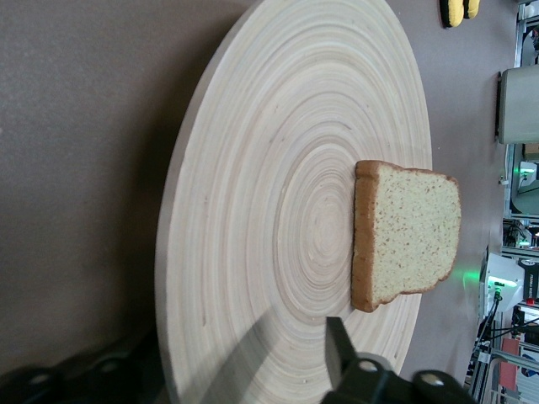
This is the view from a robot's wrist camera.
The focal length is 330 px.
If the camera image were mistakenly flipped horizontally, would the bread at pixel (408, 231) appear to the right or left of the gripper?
left
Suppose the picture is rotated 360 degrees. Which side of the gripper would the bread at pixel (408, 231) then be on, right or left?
right
